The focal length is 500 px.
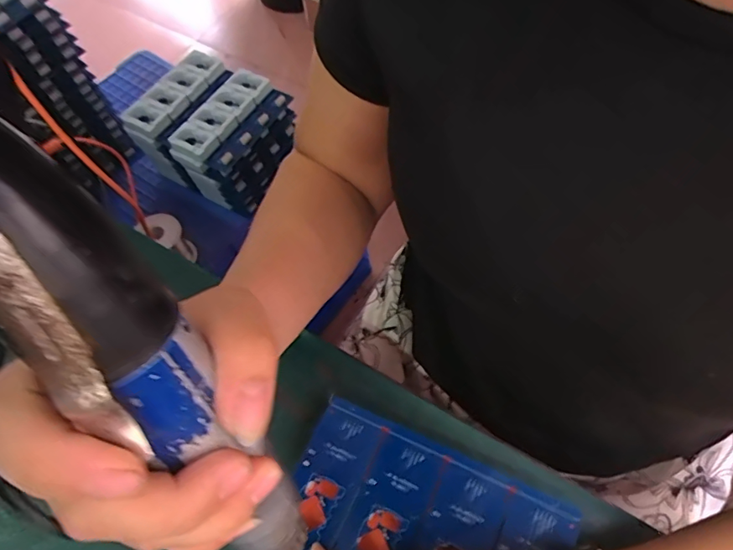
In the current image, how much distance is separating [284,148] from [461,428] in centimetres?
61.1

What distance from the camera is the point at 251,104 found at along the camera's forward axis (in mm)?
746

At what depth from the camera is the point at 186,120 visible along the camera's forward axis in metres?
0.73

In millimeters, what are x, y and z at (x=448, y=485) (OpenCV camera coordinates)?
(48, 122, 284)

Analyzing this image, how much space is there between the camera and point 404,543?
27.1 centimetres

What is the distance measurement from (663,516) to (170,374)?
1.451ft

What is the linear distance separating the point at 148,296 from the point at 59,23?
737 mm

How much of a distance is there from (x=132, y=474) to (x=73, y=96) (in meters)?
0.79

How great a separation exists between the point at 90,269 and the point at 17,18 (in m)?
0.71

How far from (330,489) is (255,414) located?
0.504 ft

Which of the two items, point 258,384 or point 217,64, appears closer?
point 258,384

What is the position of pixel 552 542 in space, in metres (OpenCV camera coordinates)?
(0.102, 0.147, 0.265)

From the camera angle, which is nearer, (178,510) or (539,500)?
(178,510)

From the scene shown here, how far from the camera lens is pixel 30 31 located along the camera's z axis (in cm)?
64.9

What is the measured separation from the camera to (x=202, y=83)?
77.9cm

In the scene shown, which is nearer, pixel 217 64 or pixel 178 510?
pixel 178 510

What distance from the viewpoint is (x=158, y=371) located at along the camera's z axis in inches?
5.37

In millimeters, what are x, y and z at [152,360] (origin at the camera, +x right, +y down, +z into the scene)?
(-57, 23, 135)

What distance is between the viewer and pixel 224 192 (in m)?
0.77

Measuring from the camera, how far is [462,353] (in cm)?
34.6

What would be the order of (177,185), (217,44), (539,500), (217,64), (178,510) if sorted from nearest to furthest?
(178,510) → (539,500) → (217,64) → (177,185) → (217,44)

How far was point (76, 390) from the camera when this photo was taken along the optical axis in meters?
0.12

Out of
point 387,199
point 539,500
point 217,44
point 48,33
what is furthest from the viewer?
point 217,44
